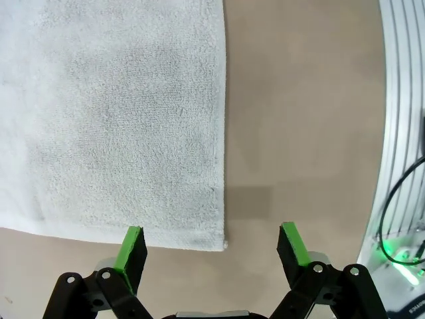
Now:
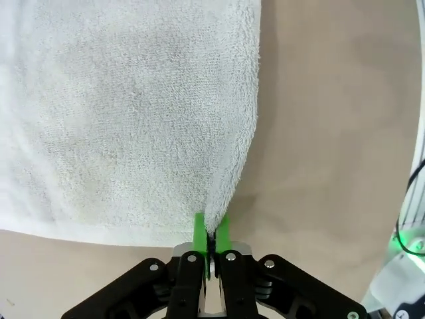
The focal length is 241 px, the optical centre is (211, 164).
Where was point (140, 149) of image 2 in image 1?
[112, 159]
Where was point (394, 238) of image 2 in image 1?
[378, 248]
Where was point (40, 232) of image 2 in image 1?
[33, 230]
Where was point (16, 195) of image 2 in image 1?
[14, 196]
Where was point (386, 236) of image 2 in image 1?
[350, 243]
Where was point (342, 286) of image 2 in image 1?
hidden
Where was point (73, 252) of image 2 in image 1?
[60, 248]
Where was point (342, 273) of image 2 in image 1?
hidden
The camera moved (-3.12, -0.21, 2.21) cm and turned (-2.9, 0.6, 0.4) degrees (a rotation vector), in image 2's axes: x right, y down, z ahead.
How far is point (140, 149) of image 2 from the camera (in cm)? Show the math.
Match in image 1: (112, 159)
Lens distortion: too large to triangulate
Depth by eye ≈ 14.6 cm
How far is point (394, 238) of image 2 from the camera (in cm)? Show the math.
Match in image 1: (378, 248)
Lens distortion: too large to triangulate
Depth by eye ≈ 32.6 cm
